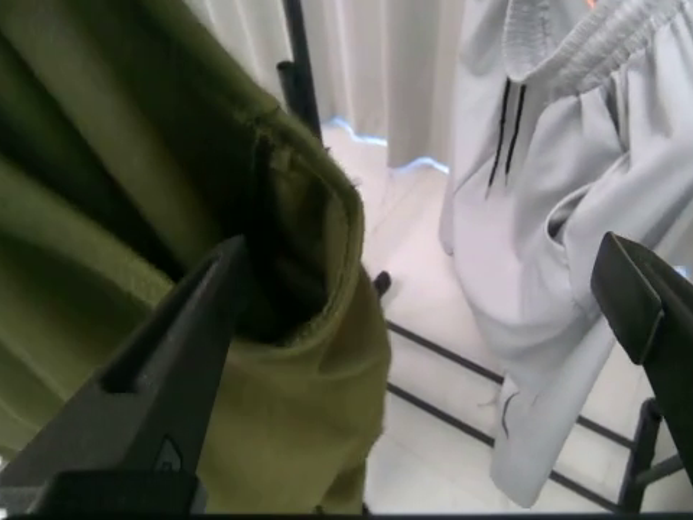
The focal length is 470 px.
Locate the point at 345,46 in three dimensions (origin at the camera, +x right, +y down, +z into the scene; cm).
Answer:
(0.0, -64.9, 141.7)

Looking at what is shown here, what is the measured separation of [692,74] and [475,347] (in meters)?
0.966

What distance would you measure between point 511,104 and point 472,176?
0.143 meters

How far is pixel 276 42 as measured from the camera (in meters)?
1.547

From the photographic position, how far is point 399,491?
3.223 feet

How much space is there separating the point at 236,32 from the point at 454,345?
1.266 metres

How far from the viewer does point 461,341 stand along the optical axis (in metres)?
1.174

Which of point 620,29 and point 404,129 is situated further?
point 404,129

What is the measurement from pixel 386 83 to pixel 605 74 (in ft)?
3.655

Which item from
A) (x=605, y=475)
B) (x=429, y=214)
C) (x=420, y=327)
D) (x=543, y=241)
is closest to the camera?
(x=543, y=241)

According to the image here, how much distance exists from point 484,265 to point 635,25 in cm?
34.8

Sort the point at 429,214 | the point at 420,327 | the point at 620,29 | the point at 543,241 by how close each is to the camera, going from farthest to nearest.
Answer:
the point at 429,214
the point at 420,327
the point at 543,241
the point at 620,29

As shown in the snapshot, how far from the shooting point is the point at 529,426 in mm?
627

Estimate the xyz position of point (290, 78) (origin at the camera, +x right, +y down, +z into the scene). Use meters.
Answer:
(-0.073, -0.241, 0.625)

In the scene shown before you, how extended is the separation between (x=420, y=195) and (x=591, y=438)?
0.841m

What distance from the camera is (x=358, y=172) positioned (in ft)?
5.135

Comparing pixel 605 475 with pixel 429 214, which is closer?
pixel 605 475

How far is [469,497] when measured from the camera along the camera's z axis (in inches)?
37.78

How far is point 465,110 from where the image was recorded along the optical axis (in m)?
0.567

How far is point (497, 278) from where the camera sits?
56.1 centimetres

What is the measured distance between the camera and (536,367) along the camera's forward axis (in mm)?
548

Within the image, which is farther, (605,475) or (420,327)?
(420,327)

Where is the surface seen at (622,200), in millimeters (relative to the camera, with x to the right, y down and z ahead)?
(192, -42, 308)
